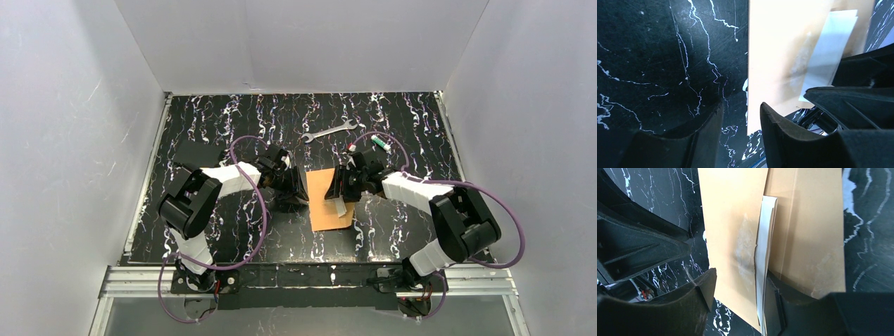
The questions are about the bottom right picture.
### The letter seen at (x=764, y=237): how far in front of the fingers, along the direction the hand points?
0.018 meters.

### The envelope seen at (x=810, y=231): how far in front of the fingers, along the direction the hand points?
0.009 meters.

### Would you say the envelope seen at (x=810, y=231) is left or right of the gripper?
Right.

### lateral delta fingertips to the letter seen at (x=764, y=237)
0.026 meters right.

